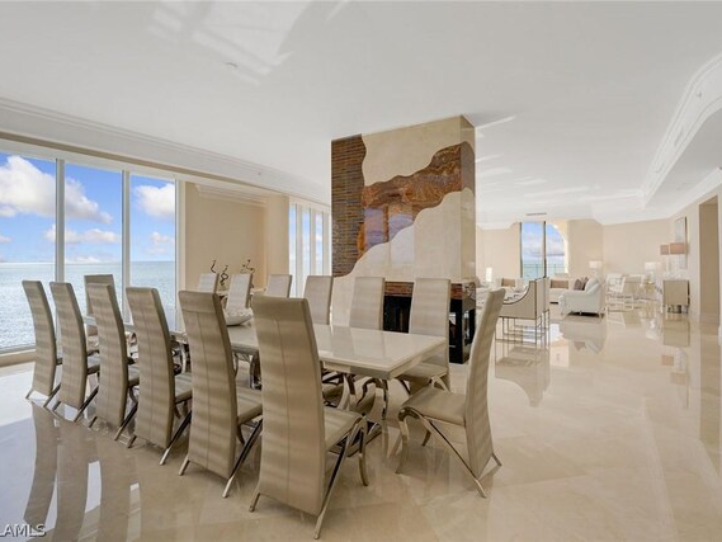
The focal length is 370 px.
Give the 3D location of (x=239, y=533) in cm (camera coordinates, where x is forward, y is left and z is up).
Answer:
(167, 55, -119)

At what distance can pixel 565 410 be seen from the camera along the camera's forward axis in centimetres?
302

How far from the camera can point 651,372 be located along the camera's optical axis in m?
3.97

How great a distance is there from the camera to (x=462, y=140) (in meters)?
4.46

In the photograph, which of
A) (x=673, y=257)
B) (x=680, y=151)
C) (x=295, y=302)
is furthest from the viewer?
(x=673, y=257)

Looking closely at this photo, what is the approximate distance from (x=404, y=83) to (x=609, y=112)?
102 inches

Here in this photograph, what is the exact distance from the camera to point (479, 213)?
12331 mm

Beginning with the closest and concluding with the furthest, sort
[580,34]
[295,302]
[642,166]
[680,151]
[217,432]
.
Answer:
[295,302], [217,432], [580,34], [680,151], [642,166]

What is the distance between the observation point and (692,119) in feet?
12.7

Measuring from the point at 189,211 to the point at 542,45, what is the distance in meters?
5.81

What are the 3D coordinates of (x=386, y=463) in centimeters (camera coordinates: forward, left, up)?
(225, -15, -118)

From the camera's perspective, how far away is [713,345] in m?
5.16

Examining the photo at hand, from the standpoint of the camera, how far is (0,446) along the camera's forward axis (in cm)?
247

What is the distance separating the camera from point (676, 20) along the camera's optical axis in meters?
2.70

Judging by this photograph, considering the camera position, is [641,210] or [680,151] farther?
[641,210]

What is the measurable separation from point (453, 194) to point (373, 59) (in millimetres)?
1838

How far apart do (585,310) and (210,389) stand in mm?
8191

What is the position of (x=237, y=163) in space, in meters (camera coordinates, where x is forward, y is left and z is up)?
(6.59, 2.20, 1.93)

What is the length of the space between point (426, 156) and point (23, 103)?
4.71 m

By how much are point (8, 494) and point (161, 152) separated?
4.80m

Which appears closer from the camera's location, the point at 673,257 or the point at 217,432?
the point at 217,432

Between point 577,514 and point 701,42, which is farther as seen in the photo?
point 701,42

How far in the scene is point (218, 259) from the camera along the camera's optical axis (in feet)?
23.0
